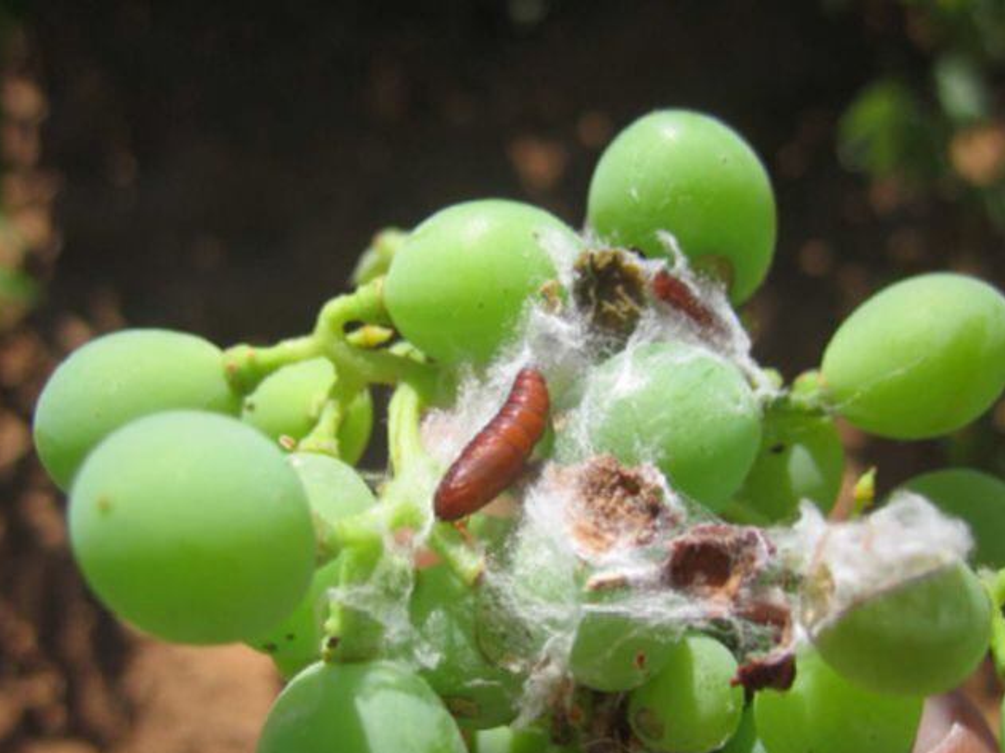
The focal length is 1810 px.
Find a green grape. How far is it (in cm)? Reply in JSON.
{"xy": [193, 529], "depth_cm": 11.2}
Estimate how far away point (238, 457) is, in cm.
11.4
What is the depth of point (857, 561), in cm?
11.6
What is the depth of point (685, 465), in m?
0.13
